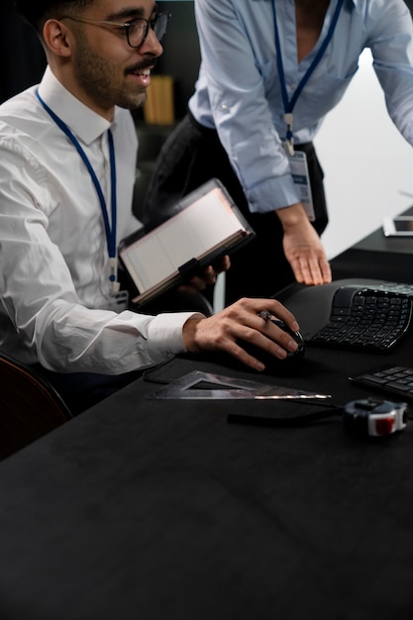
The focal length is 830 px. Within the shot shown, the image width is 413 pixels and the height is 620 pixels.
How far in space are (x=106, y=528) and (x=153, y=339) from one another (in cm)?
57

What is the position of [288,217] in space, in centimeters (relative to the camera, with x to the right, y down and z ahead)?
(20, -22, 197)

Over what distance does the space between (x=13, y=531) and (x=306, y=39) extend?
1588mm

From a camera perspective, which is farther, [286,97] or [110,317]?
[286,97]

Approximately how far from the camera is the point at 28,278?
1498 millimetres

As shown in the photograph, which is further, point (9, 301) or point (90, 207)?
point (90, 207)

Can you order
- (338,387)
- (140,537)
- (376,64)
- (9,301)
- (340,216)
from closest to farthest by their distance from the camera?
1. (140,537)
2. (338,387)
3. (9,301)
4. (376,64)
5. (340,216)

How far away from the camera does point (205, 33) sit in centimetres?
200

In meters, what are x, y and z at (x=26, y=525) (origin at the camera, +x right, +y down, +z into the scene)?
(-0.20, 0.23, 0.89)

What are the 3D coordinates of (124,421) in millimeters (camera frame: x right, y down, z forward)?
(-114, 154, 1142)

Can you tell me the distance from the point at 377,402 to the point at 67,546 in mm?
462

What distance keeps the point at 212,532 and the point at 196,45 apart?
3856 millimetres

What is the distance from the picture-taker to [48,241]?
155 centimetres

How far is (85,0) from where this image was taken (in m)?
1.71

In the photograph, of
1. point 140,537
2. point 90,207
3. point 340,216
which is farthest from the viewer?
point 340,216

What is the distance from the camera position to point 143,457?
1042 millimetres

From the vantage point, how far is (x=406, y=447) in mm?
1060

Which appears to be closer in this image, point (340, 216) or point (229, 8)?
point (229, 8)

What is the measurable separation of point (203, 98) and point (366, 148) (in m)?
1.97

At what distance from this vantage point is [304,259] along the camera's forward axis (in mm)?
1845

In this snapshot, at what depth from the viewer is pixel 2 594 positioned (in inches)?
31.4

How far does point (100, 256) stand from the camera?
6.07 ft

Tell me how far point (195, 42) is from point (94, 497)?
3.78 metres
